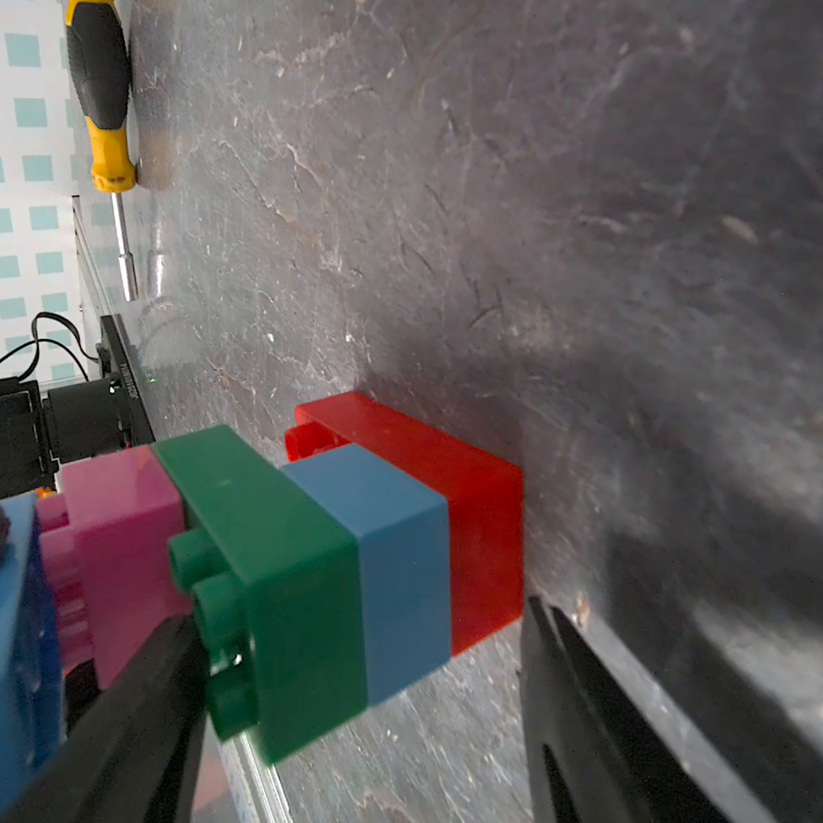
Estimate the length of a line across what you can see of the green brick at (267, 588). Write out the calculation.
Physical span ≈ 2.6 cm
Edges: (194, 608), (358, 564)
Span in the image = √((358 − 194)² + (608 − 564)²) = 170 px
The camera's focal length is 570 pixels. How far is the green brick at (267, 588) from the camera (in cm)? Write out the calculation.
Depth = focal length × physical span / span in the image = 570 × 2.6 / 170 = 8.7 cm
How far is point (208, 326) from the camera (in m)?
0.279
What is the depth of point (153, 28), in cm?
28.3
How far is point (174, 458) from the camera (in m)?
0.128
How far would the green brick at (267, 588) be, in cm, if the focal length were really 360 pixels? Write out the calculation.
Depth = focal length × physical span / span in the image = 360 × 2.6 / 170 = 5.5 cm
